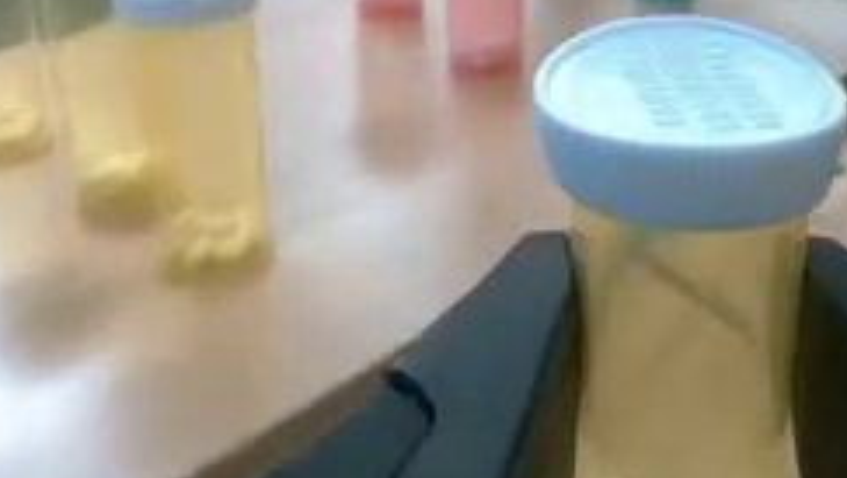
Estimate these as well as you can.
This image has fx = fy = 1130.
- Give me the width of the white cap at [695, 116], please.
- 2.3 centimeters or so.
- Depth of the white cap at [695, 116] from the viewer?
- I'd say 8.6 centimeters.
